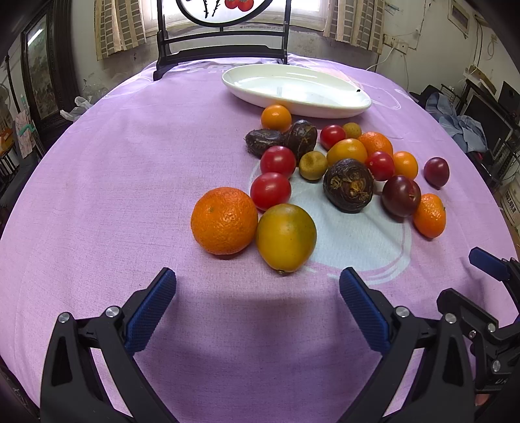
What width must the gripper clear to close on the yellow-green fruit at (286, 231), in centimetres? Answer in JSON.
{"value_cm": 3.8}
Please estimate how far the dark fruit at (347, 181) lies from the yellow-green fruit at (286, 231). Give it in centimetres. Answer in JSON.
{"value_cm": 7.4}
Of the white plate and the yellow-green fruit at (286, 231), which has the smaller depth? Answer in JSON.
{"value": "yellow-green fruit"}
